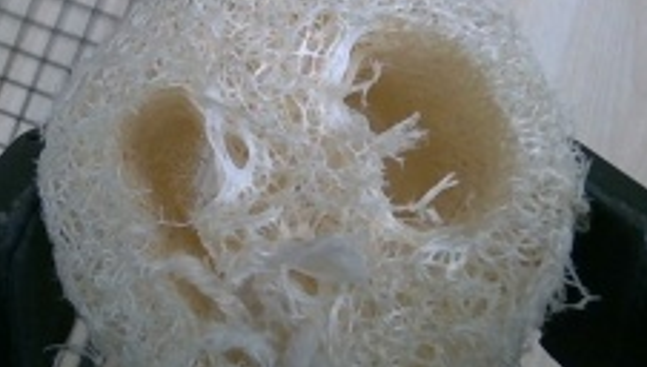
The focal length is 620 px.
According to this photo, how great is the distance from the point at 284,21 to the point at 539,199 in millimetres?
34

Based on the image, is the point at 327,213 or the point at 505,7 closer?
the point at 327,213

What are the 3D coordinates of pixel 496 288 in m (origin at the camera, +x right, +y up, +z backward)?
(0.018, -0.011, -0.070)

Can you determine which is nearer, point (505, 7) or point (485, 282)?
point (485, 282)

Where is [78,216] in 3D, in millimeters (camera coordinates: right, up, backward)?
(-27, -4, -65)

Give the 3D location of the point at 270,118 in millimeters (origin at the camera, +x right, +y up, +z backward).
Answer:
(-6, 7, -64)

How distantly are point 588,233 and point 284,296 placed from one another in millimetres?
42

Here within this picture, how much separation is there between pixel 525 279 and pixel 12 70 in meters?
0.229

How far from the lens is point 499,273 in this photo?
0.070 metres

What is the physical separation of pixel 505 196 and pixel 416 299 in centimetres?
1.5

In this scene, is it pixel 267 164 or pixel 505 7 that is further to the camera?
pixel 505 7

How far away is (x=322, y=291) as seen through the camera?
6.4 cm

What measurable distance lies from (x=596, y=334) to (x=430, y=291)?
28mm

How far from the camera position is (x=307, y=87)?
0.213 ft

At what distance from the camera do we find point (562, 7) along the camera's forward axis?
0.907ft

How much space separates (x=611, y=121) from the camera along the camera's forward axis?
27.8 cm

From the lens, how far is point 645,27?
0.282 m

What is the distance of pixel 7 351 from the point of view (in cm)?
6.8

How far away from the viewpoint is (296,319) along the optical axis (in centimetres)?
6.3

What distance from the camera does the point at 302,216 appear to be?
0.065m
